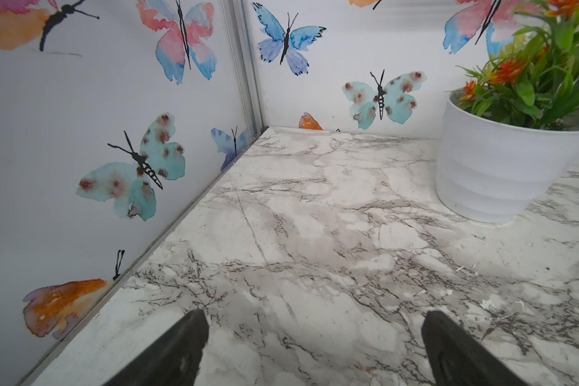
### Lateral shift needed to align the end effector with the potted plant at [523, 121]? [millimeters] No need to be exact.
Right: 184 mm.

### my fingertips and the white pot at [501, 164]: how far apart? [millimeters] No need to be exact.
224 mm.

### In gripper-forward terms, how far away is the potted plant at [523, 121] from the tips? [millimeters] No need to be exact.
140 mm.

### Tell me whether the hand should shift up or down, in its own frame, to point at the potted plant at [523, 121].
Up.

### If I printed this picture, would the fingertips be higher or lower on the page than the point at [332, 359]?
Higher.

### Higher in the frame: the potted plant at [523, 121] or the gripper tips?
The potted plant at [523, 121].

